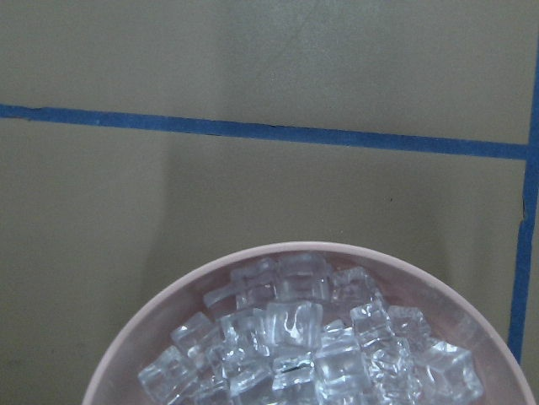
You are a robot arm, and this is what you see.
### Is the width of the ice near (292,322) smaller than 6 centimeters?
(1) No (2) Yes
2

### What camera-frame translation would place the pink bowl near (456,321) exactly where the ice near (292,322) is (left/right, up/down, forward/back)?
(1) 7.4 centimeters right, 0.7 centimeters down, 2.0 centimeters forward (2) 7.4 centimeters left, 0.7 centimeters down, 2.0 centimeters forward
2

